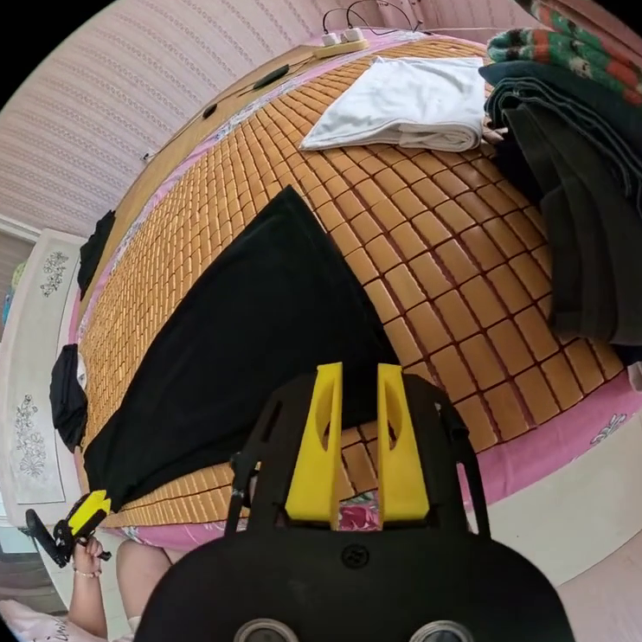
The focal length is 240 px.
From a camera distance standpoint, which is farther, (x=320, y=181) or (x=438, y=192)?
(x=320, y=181)

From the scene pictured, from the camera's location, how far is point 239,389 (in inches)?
10.02

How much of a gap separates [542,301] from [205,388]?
0.363m

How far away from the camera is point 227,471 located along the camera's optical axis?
240mm

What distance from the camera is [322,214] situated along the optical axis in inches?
10.78

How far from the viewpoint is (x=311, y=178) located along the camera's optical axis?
1.010 ft

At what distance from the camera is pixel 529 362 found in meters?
0.134

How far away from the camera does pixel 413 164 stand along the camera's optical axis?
0.773 feet

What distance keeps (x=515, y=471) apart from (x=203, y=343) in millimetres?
366

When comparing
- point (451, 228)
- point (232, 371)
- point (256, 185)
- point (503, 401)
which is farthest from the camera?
point (256, 185)

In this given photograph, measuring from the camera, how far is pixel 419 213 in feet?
0.703

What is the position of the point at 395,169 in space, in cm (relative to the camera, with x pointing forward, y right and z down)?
(24.4, 7.7, -17.7)

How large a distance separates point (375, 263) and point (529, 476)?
23.4 centimetres

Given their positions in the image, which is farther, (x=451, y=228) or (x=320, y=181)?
(x=320, y=181)

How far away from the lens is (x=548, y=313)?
135mm

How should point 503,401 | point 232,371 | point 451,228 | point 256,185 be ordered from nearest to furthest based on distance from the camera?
1. point 503,401
2. point 451,228
3. point 232,371
4. point 256,185

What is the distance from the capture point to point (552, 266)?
13.5 cm

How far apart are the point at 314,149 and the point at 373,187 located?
0.497 feet

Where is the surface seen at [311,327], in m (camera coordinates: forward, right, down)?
(0.230, -0.010, 0.006)

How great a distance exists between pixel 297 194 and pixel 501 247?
0.247 m

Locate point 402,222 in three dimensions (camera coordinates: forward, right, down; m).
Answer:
(0.220, 0.075, -0.098)

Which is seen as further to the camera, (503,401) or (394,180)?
(394,180)

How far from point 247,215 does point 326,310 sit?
9.22 inches
